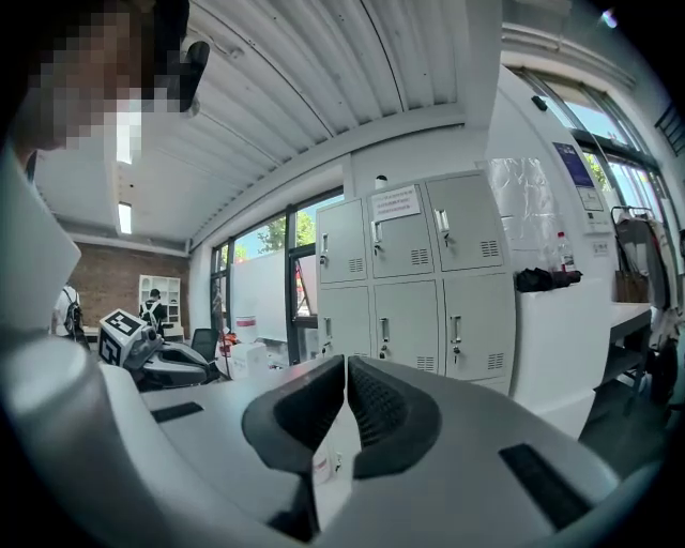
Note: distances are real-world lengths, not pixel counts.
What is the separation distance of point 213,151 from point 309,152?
1172 mm

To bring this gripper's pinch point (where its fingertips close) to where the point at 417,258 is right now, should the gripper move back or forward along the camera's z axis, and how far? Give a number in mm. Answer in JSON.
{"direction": "forward", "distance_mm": 563}

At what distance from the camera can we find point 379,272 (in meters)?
0.740

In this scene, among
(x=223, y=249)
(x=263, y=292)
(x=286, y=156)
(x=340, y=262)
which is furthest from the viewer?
(x=223, y=249)

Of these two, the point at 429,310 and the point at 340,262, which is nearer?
the point at 429,310

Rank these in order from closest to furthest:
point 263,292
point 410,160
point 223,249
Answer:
point 410,160 → point 263,292 → point 223,249

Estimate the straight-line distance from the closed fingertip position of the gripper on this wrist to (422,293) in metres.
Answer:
0.635

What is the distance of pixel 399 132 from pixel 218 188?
2.572m

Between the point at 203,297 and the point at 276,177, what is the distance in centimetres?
310.5

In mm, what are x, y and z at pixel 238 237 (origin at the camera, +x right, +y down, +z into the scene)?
(-2088, -723, 2803)

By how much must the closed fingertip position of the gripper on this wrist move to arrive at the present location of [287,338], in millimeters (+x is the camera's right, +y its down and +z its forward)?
(-692, 737, 1730)

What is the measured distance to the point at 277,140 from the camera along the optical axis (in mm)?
1426

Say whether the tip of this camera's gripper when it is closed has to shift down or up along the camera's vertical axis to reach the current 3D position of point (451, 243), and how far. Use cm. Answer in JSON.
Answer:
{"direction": "up", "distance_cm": 18.3}

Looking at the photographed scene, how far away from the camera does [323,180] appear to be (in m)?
1.701

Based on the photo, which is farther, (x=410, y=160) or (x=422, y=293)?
(x=410, y=160)

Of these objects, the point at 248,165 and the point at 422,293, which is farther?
the point at 248,165

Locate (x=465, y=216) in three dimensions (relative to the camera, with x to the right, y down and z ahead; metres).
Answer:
(0.525, -0.250, 0.592)

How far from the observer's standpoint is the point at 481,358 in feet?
1.646

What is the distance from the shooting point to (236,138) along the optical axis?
4.118ft

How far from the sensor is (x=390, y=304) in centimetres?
70.2

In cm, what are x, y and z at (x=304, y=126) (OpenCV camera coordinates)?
(-41.6, -152.2, 130.8)

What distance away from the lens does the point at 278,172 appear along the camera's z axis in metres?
1.795

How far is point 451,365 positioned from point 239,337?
1885 millimetres

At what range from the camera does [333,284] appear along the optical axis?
84.0cm

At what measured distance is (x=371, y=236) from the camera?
2.541 feet

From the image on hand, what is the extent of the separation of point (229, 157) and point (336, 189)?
55.84 inches

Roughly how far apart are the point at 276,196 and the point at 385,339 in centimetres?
208.4
